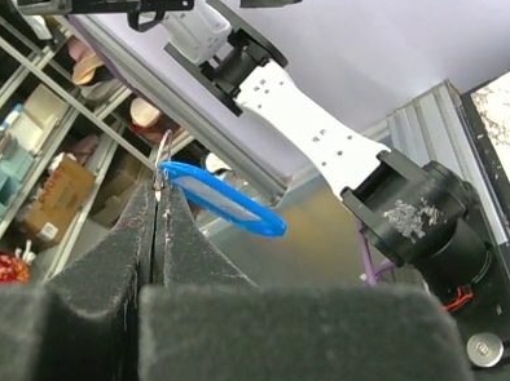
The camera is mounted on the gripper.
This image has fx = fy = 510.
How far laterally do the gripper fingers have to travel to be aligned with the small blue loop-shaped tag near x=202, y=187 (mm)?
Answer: 12 millimetres to the right.
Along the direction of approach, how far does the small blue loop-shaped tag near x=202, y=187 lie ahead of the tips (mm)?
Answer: 7 millimetres.
